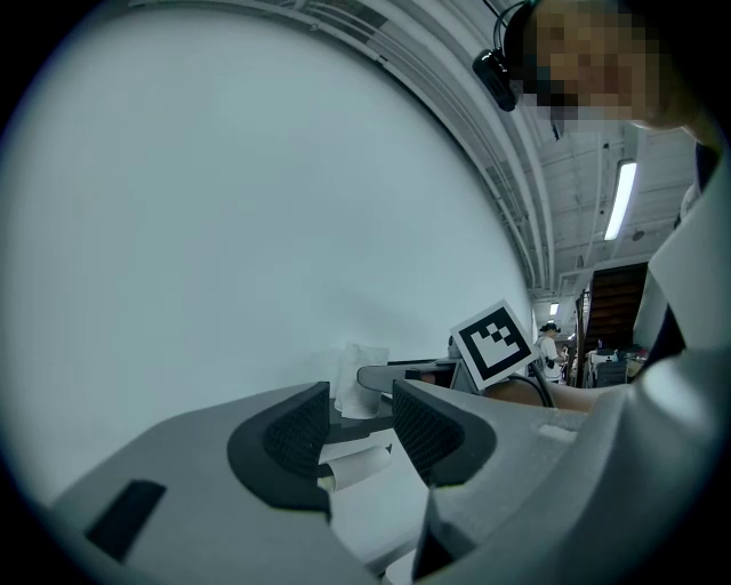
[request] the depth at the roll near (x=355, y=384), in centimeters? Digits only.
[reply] 21.5
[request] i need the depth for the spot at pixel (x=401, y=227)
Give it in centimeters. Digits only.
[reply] 43.1
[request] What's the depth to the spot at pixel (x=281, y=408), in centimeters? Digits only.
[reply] 6.3
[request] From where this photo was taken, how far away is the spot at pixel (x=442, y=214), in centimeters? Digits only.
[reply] 60.8
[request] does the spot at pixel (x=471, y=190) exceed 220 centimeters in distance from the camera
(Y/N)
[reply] N
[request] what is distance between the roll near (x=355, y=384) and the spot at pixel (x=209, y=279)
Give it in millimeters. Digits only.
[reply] 242
